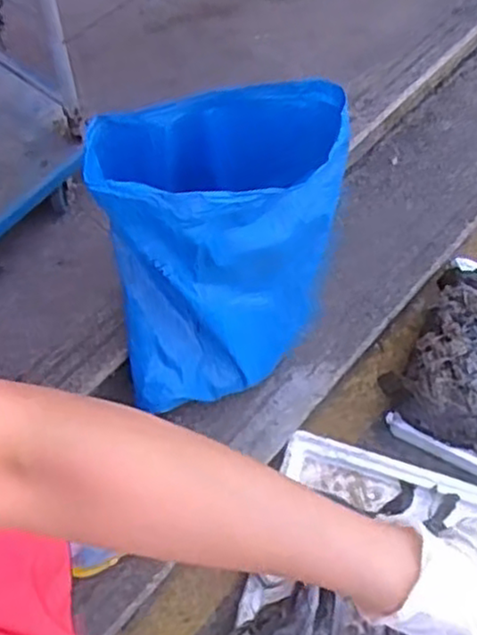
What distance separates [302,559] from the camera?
0.379 meters

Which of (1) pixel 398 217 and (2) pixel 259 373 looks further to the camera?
(1) pixel 398 217

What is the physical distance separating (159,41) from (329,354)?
881mm

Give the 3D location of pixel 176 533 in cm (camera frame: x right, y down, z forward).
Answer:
(-3.1, 10.5, 36.6)

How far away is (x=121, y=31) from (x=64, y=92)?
0.382 metres

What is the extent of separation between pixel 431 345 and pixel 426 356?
0.024m

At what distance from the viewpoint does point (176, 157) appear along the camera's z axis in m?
1.046

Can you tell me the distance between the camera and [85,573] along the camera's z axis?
1301mm

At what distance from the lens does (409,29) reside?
5.530ft

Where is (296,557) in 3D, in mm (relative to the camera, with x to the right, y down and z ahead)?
(29, 121, 379)

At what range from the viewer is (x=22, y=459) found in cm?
32.1

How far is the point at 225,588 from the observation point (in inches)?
55.80

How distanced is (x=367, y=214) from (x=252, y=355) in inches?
20.31

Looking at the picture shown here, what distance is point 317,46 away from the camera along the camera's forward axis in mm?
1662

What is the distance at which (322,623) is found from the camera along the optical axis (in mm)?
1277

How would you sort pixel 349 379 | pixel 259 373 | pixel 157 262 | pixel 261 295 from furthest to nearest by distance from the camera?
pixel 349 379 > pixel 259 373 > pixel 261 295 > pixel 157 262

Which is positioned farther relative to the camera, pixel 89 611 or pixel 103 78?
pixel 103 78

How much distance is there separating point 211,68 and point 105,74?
26.8cm

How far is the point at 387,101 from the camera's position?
5.300 feet

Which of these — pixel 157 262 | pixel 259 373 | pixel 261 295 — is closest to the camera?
pixel 157 262

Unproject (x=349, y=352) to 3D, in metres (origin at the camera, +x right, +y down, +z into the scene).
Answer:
(0.227, 0.067, 1.474)

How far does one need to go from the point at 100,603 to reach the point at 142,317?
0.500 m

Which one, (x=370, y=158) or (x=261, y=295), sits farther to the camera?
(x=370, y=158)
